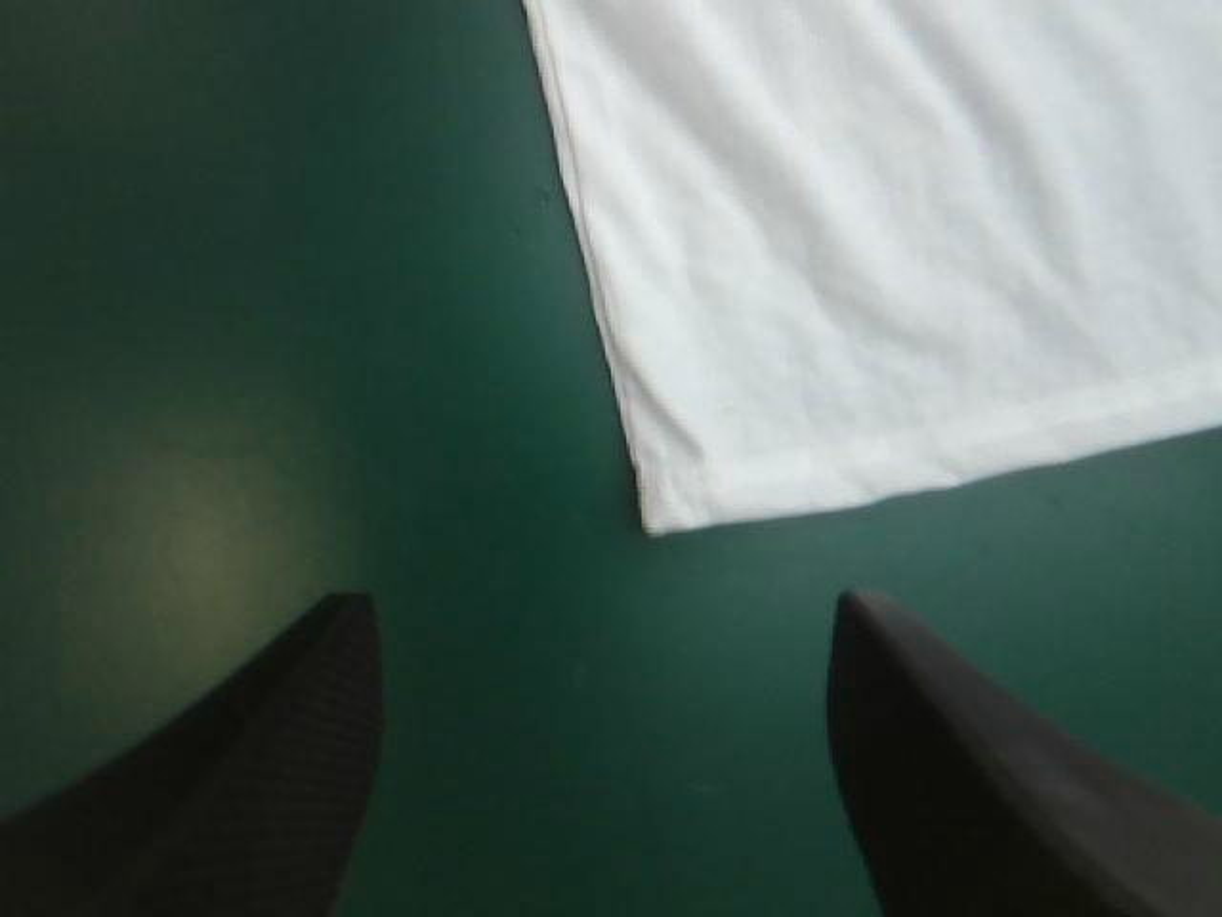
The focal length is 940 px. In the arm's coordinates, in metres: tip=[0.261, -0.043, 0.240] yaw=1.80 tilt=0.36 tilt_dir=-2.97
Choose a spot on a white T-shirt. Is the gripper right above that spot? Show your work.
White T-shirt: pixel (879, 251)
Spot straight below the gripper: (599, 513)
Error right in the picture: about 0.084 m
Error up in the picture: about 0.076 m
Picture right, in the arm's axes = (cos(yaw), sin(yaw)) = (cos(1.80), sin(1.80)) = (-0.227, 0.974)
Picture up, in the arm's axes = (-sin(yaw), cos(yaw)) = (-0.974, -0.227)
Move = error right * picture right + error up * picture up = 0.084 * (-0.227, 0.974) + 0.076 * (-0.974, -0.227) = (-0.093, 0.065) m
Goal = tip + move = (0.261, -0.043) + (-0.093, 0.065) = (0.168, 0.022) m
Length of the move = sqrt((-0.093)^2 + 0.065^2) = 0.113 m
Lined up (within 0.02 m)? 0.113 >= 0.02, so no
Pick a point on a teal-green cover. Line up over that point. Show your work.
Teal-green cover: pixel (231, 287)
Spot straight below the gripper: (599, 513)
Error right in the picture: about -0.109 m
Error up in the picture: about 0.072 m
Picture right, in the arm's axes = (cos(yaw), sin(yaw)) = (cos(1.80), sin(1.80)) = (-0.227, 0.974)
Picture up, in the arm's axes = (-sin(yaw), cos(yaw)) = (-0.974, -0.227)
Move = error right * picture right + error up * picture up = -0.109 * (-0.227, 0.974) + 0.072 * (-0.974, -0.227) = (-0.045, -0.123) m
Goal = tip + move = (0.261, -0.043) + (-0.045, -0.123) = (0.216, -0.166) m
Length of the move = sqrt((-0.045)^2 + (-0.123)^2) = 0.131 m
Lined up before moving (within 0.02 m)? 0.131 >= 0.02, so no
